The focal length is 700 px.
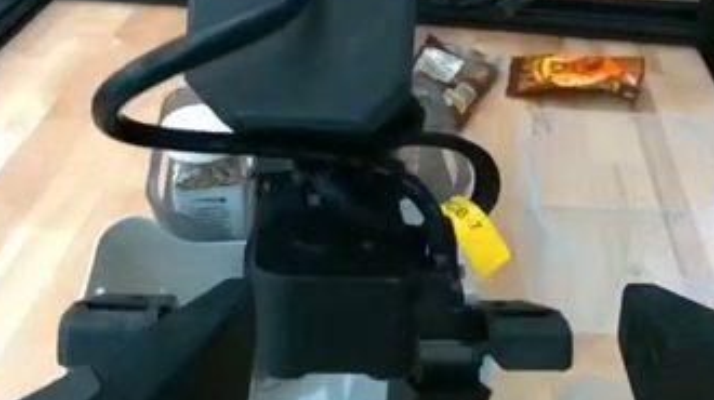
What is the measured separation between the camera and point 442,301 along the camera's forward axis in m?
0.200

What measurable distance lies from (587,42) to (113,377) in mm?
757

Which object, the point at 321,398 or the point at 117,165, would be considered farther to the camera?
the point at 117,165

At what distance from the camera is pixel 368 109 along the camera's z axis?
18.3 cm

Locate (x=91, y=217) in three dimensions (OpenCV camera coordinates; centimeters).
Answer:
(-19.6, 1.3, 51.8)

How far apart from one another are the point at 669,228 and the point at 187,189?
13.91 inches

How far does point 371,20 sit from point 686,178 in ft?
1.550

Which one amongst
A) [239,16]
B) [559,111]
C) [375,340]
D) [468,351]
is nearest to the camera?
[239,16]

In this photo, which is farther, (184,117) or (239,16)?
(184,117)

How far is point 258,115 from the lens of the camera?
0.183 meters

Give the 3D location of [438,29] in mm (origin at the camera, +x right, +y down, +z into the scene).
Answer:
(88, -187, 764)

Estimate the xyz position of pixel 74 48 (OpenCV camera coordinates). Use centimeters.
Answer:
(-28.8, -15.5, 71.0)

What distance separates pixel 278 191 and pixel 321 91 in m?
0.054

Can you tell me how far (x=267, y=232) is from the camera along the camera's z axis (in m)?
0.209

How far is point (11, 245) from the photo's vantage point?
49.4cm

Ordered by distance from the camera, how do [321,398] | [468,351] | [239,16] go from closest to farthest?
[239,16] < [468,351] < [321,398]

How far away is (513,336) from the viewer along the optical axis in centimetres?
24.8

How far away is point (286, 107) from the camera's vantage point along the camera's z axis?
0.600ft

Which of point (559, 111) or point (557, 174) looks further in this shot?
point (559, 111)

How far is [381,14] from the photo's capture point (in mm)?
182

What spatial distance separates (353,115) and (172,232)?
9.90 inches

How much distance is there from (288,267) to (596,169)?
1.444 ft

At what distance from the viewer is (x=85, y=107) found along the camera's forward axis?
62.9cm
